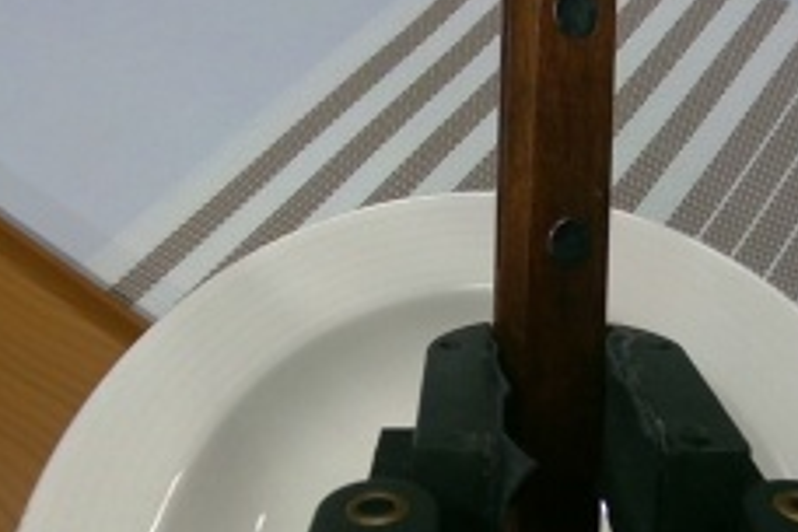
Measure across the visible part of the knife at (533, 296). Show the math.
Actual size: about 1.3 cm
Edges: (496, 295), (604, 299)
Size in pixels = sqrt((604 - 496)^2 + (299 - 295)^2) = 108 px
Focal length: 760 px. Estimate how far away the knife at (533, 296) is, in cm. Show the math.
Depth = focal length * actual size / size in pixels = 760 * 1.3 / 108 = 9.1 cm
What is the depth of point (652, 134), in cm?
27.7
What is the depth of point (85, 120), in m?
0.286
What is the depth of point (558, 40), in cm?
8.4
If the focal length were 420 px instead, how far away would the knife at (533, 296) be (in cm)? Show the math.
Depth = focal length * actual size / size in pixels = 420 * 1.3 / 108 = 5.1 cm
